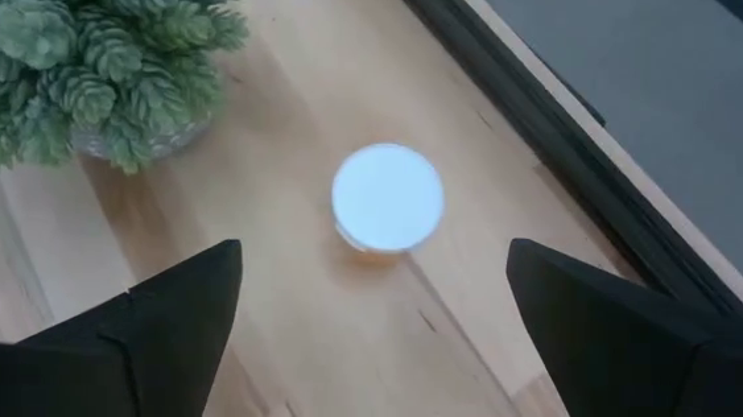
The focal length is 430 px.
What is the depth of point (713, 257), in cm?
21.5
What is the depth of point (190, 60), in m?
0.174
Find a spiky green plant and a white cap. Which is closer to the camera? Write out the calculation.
Spiky green plant: pixel (67, 29), depth: about 13.5 cm
White cap: pixel (388, 201), depth: about 16.9 cm
Comparison: 13.5 < 16.9
Closer to the camera: spiky green plant
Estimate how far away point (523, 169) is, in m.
0.243
